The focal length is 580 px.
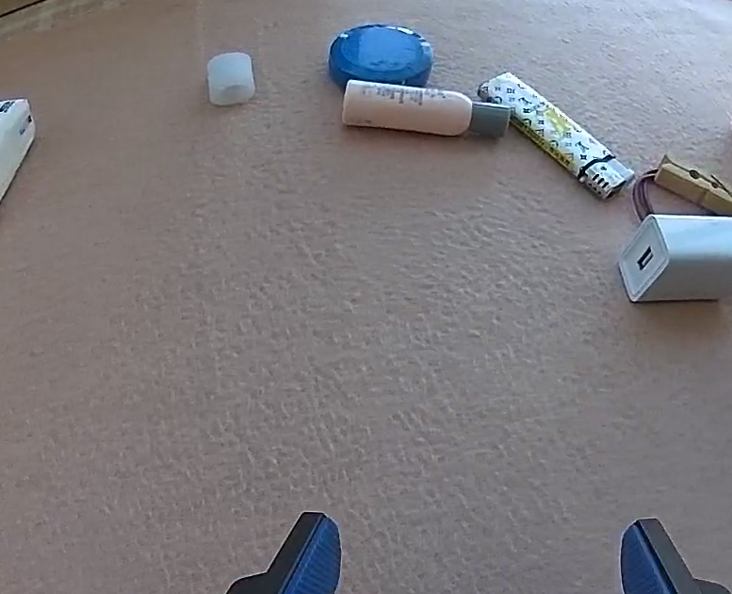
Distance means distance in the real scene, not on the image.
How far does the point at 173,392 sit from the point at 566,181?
0.182 meters

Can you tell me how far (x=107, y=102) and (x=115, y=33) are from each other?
68 mm

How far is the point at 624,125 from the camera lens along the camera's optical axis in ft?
0.875

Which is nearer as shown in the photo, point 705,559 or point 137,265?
point 705,559

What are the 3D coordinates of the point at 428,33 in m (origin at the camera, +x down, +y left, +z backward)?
(-0.146, -0.028, -0.296)

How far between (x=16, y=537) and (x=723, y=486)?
0.827 ft

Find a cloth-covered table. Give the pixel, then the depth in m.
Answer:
(384, 343), 0.199 m

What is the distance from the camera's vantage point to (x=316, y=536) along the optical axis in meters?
0.104

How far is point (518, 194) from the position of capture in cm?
23.7

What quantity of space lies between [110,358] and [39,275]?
0.056 metres

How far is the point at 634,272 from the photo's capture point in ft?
0.695

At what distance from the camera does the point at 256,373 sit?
0.630 feet

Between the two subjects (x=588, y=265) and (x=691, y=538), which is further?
(x=588, y=265)

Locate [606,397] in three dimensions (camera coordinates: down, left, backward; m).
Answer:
(0.035, -0.085, -0.191)

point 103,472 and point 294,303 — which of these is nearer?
point 103,472

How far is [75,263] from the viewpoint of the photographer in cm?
21.4

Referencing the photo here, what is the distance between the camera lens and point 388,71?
0.255 meters

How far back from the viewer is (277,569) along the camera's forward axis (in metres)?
0.093
